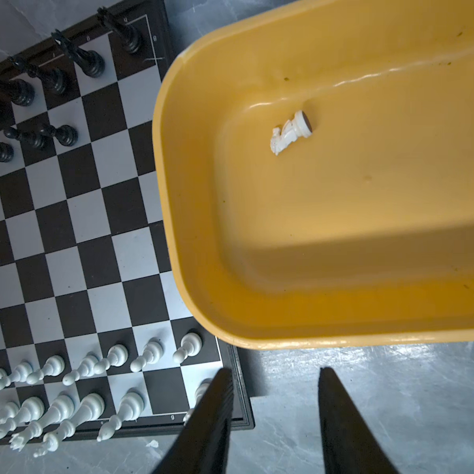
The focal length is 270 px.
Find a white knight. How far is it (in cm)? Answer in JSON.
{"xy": [290, 132], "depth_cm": 18.7}
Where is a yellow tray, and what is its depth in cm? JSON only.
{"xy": [192, 254], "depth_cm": 16.7}
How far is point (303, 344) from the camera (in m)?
0.139
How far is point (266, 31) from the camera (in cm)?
14.0
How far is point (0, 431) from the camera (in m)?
0.217
